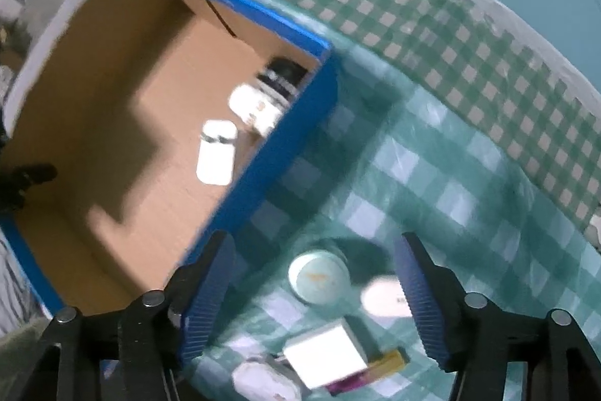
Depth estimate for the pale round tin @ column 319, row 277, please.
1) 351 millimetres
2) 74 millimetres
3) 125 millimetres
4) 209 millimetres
4) 209 millimetres
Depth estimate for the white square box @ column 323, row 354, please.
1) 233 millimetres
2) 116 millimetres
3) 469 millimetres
1) 233 millimetres
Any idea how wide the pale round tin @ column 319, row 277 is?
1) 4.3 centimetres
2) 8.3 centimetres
1) 4.3 centimetres
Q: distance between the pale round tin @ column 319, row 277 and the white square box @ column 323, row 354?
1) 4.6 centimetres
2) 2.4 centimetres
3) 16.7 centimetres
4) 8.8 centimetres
4) 8.8 centimetres
